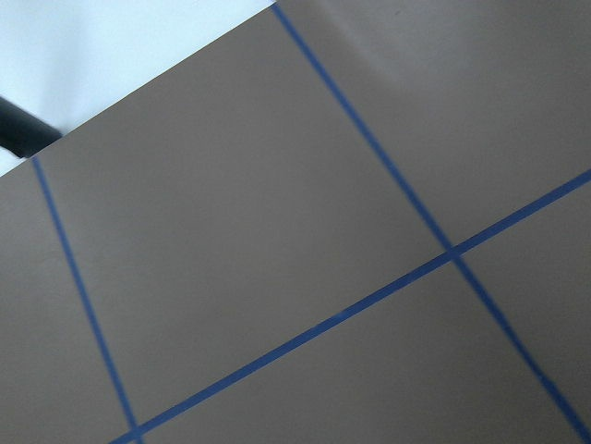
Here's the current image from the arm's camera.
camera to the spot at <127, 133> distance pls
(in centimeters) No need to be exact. ~55 centimeters
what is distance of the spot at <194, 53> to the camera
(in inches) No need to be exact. ~22 inches
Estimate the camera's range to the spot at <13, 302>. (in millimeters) ~528 millimeters
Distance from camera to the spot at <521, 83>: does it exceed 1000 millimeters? no
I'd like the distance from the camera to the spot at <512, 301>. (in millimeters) ~411 millimeters
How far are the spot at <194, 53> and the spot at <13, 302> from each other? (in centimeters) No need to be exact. ~38 centimeters
